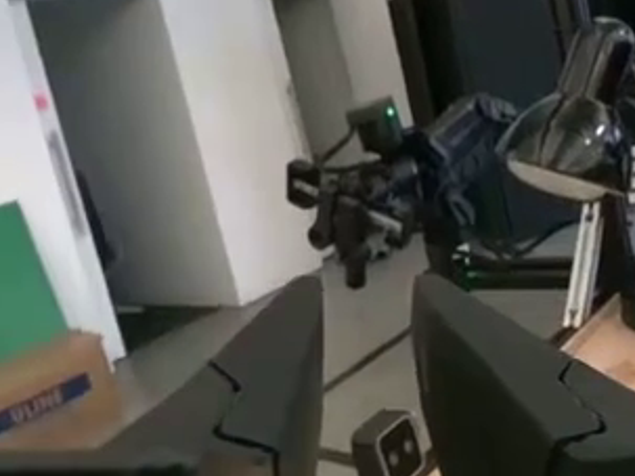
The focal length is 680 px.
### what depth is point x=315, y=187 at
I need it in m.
Point x=315, y=187 appears at a camera distance of 0.866 meters.

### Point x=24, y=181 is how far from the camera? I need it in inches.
The depth of point x=24, y=181 is 140.3 inches.

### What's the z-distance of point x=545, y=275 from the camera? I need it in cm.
Along the camera's viewing axis, point x=545, y=275 is 87.3 centimeters out.

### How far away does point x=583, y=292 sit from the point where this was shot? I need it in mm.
The estimated depth of point x=583, y=292 from the camera is 739 millimeters.

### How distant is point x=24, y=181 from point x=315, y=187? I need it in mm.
The distance of point x=315, y=187 from point x=24, y=181 is about 3118 millimeters.

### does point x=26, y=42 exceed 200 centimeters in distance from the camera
yes

